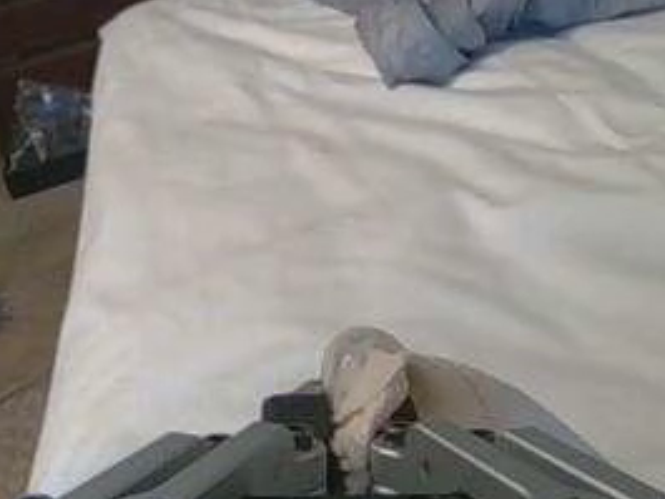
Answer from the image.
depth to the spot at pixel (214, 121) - 40.1 in
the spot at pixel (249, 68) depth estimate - 44.6 in
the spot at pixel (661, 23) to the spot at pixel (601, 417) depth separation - 17.3 in
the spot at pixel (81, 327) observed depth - 28.5 in
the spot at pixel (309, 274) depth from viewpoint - 26.4 in
